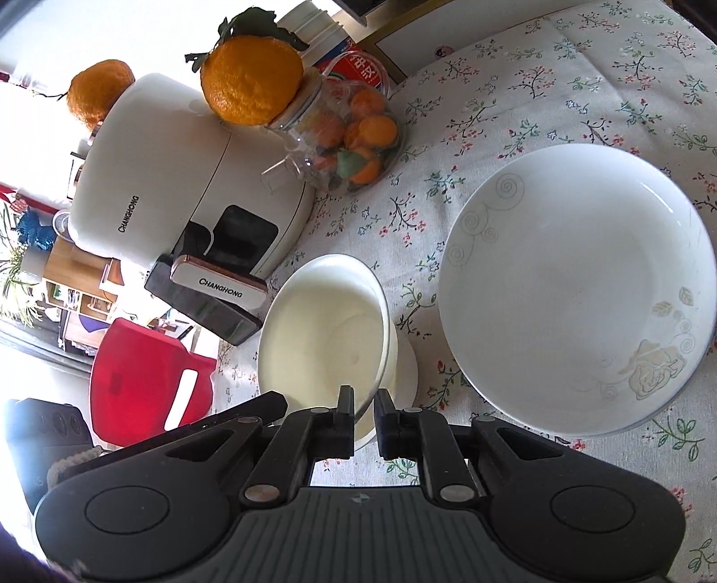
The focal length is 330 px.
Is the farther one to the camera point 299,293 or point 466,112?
point 466,112

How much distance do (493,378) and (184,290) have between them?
36.1cm

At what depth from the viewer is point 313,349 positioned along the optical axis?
216 millimetres

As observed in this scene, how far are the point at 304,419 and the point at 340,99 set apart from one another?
317mm

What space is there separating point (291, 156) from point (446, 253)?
0.695 feet

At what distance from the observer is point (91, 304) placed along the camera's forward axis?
1.227 metres

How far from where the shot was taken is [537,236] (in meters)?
0.202

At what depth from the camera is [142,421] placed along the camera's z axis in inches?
21.49

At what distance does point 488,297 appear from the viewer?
8.01 inches

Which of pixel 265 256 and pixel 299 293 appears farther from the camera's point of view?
pixel 265 256

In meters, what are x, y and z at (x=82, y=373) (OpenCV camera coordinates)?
(-2.188, 0.451, 1.889)

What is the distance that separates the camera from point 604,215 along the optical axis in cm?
16.6

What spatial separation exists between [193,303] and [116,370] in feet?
0.897

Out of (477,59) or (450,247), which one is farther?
(477,59)

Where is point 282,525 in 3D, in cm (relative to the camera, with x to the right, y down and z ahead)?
(-1.3, 3.4, 4.5)

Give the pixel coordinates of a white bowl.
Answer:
(326, 323)

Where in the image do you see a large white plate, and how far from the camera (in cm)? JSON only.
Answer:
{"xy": [578, 287], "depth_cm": 18.1}

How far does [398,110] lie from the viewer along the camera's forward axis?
0.345 m

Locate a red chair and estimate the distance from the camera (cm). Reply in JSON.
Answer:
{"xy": [148, 381], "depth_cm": 52.2}

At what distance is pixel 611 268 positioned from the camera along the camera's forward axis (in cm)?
16.6
